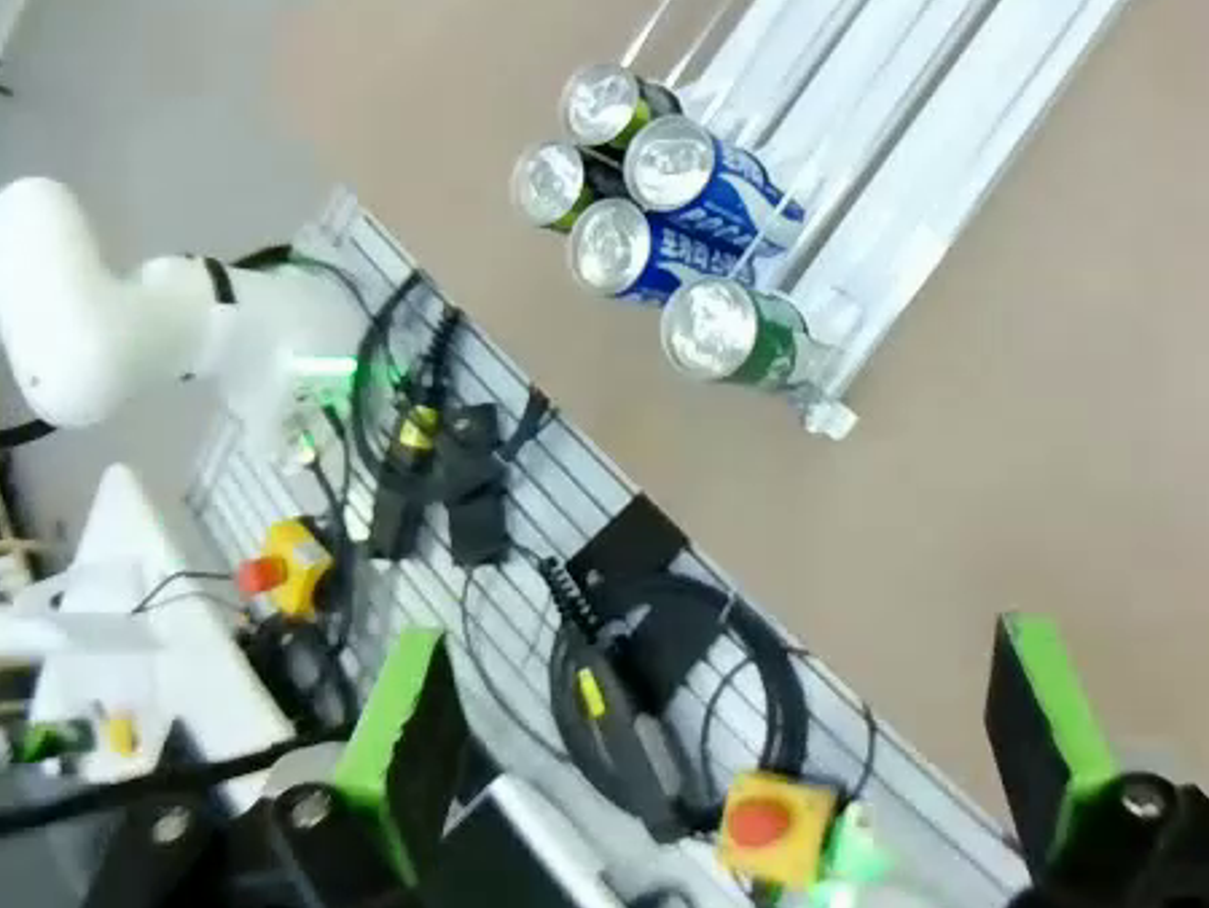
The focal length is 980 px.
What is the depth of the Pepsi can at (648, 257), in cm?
50.8
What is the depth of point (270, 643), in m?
0.959
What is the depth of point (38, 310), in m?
0.606
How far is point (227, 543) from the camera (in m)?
1.041
